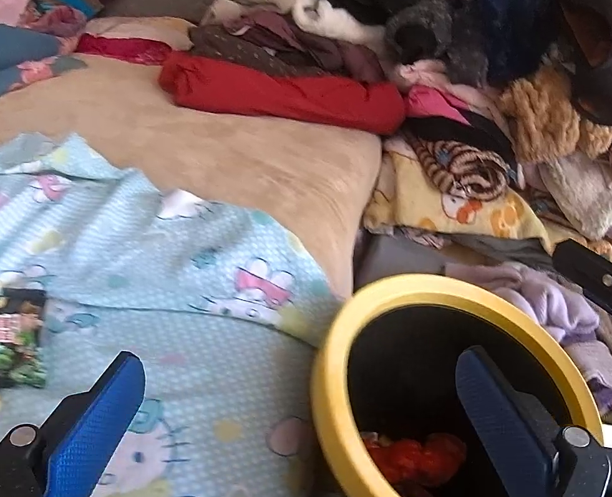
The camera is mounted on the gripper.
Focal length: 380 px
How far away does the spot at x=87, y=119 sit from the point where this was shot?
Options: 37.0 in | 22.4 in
22.4 in

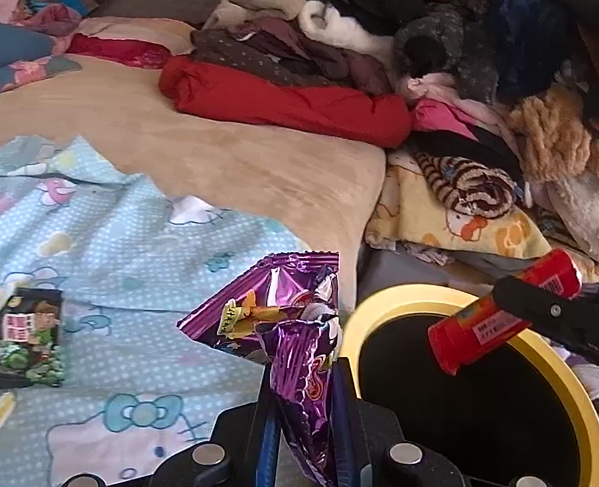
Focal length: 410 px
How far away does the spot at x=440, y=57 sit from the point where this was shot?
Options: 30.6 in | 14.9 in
30.6 in

